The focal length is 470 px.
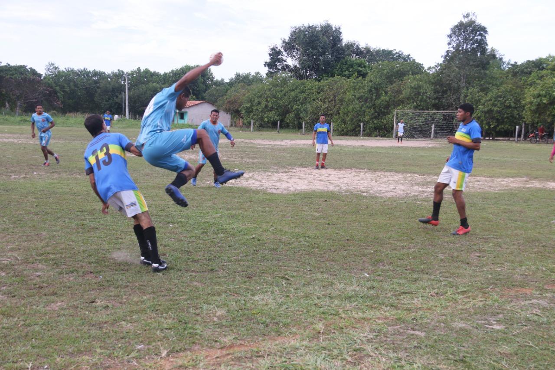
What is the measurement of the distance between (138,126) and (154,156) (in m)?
51.7

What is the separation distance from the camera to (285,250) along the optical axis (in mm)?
6336

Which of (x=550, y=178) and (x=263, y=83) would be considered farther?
(x=263, y=83)

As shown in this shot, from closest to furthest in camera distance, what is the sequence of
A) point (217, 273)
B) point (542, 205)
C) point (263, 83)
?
point (217, 273)
point (542, 205)
point (263, 83)

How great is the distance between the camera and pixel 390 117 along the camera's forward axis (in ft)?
149

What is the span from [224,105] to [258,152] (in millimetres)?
44430

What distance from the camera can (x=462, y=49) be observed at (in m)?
43.2

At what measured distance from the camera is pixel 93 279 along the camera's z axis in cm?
503

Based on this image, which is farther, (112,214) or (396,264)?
(112,214)

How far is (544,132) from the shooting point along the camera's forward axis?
38500mm

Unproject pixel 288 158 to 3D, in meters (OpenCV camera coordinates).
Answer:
(0.48, -1.14, 20.41)

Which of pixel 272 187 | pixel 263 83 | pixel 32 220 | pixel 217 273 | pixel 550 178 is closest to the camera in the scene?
pixel 217 273

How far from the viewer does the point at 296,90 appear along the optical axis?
55.1 metres

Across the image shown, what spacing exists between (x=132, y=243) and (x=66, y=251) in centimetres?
84

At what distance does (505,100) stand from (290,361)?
4197 centimetres

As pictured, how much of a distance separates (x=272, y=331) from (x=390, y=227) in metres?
4.49

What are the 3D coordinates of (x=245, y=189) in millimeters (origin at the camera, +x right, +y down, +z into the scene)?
(-800, 109, 11703)

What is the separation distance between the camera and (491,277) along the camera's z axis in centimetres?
539

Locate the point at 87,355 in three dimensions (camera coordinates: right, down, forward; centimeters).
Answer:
(-137, 124, 338)

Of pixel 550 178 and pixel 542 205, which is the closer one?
pixel 542 205

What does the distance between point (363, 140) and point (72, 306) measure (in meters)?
36.6

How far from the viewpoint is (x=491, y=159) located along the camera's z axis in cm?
2180

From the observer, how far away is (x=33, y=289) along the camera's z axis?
4.69m
